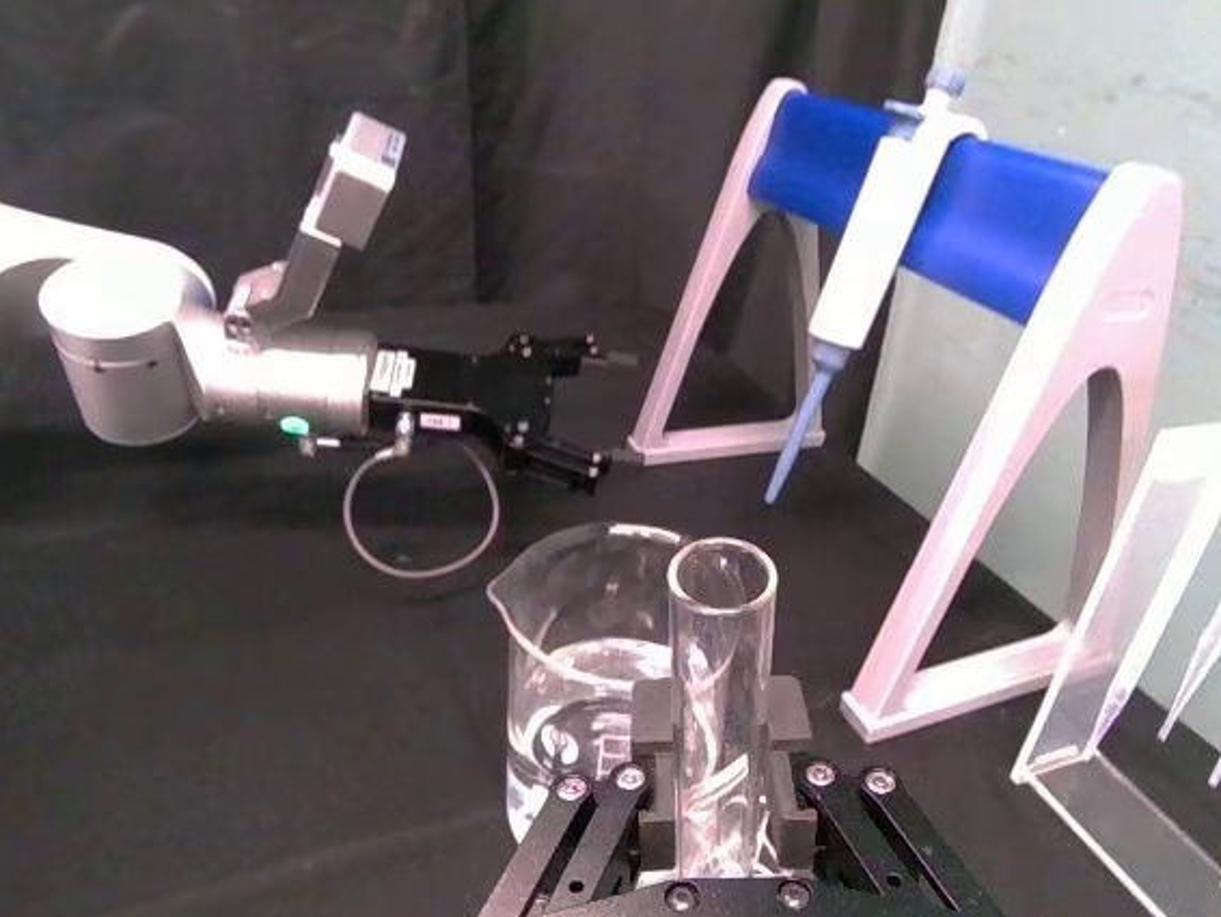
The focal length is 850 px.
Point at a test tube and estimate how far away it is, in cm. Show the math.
Location: (723, 581)
Opposite edges: (676, 707), (764, 707)
Apparent size = 764 - 676 = 88 px
Real size: about 1.4 cm
Distance = focal length * real size / apparent size = 850 * 1.4 / 88 = 13.5 cm
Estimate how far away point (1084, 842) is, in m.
0.38
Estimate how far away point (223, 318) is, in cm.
42.3
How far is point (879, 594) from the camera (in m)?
0.53
